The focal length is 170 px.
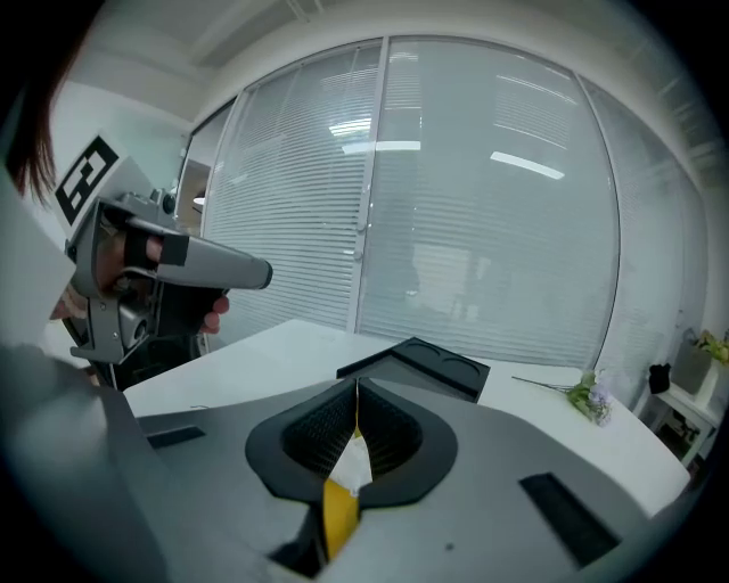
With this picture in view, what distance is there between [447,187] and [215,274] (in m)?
0.614

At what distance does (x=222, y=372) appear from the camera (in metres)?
0.286

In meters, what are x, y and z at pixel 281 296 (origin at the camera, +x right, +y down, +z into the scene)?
(-0.349, 0.021, 0.693)

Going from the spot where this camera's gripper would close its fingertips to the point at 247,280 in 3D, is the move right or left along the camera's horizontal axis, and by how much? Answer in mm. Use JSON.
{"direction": "left", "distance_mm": 70}

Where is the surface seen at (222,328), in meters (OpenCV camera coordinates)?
(-0.850, 0.221, 0.856)

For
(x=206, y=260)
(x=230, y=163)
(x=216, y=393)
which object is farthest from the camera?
(x=230, y=163)

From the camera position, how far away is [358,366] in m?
0.302

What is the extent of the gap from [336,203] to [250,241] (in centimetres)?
46.9

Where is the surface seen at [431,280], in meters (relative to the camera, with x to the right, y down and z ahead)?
(0.213, -0.035, 0.525)

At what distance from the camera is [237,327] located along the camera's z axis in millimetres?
806

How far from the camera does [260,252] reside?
70.1 cm

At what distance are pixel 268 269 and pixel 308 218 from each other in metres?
0.588

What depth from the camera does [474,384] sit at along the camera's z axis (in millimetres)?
250

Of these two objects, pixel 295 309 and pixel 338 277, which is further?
pixel 295 309

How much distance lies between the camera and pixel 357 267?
57.7 centimetres

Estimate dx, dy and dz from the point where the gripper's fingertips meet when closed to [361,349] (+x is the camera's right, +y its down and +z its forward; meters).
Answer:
(0.000, 0.119, 0.397)

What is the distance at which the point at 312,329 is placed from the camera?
0.588 meters

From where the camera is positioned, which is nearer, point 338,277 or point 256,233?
point 338,277

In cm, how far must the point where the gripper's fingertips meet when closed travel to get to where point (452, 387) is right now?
25.3

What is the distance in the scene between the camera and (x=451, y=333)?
20.59 inches

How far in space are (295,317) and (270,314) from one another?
14.4cm

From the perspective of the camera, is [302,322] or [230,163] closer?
[302,322]

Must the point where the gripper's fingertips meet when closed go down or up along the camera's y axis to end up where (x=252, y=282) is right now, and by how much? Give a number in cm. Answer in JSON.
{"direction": "up", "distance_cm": 5.9}

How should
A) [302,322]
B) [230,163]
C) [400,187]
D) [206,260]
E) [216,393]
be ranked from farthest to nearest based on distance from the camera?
[230,163] > [302,322] > [400,187] > [216,393] > [206,260]

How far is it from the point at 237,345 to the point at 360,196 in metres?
0.603

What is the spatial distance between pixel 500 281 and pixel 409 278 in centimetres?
29.5

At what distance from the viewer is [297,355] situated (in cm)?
41.8
